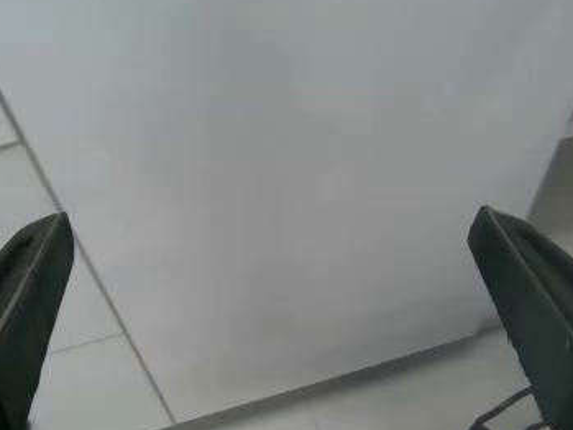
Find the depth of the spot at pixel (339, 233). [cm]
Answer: about 41.8 cm
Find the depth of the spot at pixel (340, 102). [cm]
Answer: about 32.1 cm
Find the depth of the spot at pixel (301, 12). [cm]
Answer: about 27.0 cm
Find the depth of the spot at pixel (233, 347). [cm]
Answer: about 49.7 cm
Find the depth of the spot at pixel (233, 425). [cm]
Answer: about 67.2 cm
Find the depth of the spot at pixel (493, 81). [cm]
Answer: about 35.3 cm
